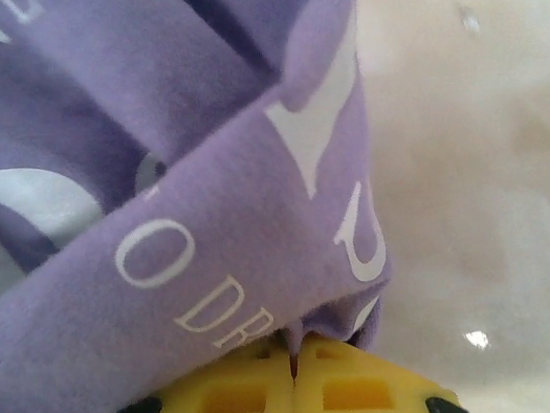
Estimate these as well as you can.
depth reading for the shirt near 110,79:
9.4 cm
distant one of the spot at pixel 226,409, the spot at pixel 375,3:
the spot at pixel 375,3
depth of the spot at pixel 424,73:
10.2 cm
estimated depth of the spot at pixel 477,67:
10.1 cm
depth to the spot at pixel 466,95:
10.2 cm
foreground pick, the spot at pixel 338,294 vs the spot at pixel 79,61:
the spot at pixel 338,294
